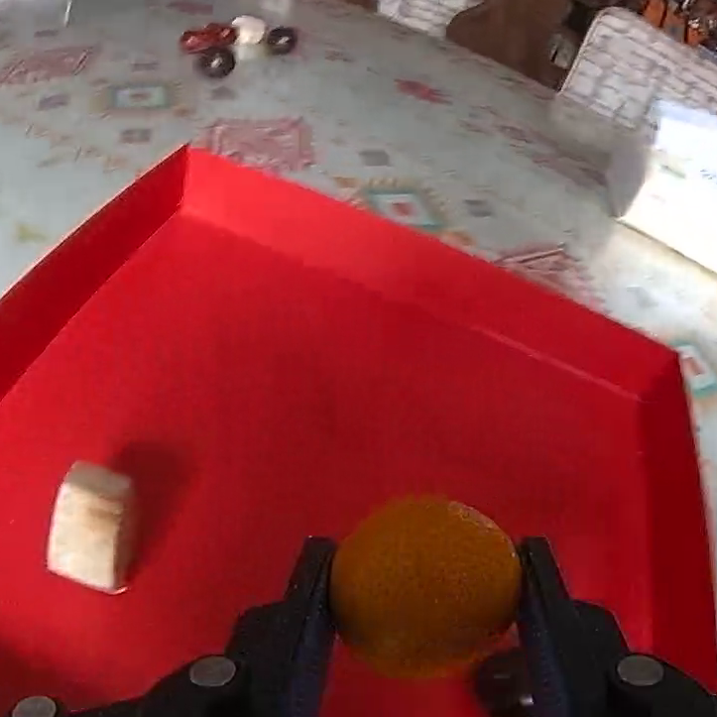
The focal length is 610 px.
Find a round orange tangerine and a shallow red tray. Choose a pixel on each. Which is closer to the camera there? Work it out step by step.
Round orange tangerine: pixel (426, 595), depth ~ 9.6 cm
Shallow red tray: pixel (669, 481), depth ~ 21.7 cm
Comparison: 9.6 < 21.7
Closer to the camera: round orange tangerine
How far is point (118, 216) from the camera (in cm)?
19.4
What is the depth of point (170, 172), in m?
0.219
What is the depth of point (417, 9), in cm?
76.3
